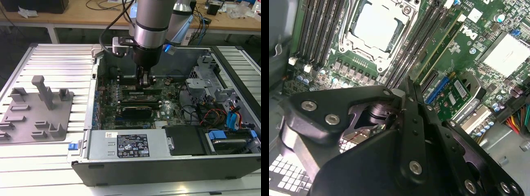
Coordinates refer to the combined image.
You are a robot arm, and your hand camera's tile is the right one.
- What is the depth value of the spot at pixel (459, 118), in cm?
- Roughly 17.9 cm from the viewpoint.
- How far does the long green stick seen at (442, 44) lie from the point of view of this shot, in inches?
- The long green stick seen at (442, 44) sits about 7.3 in away.
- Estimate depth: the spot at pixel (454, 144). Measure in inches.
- It's 3.6 in away.
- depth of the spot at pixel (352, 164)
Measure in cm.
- Roughly 6.2 cm from the viewpoint.
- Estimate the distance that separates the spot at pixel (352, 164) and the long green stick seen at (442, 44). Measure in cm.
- About 16.6 cm apart.
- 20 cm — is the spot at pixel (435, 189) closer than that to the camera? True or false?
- true
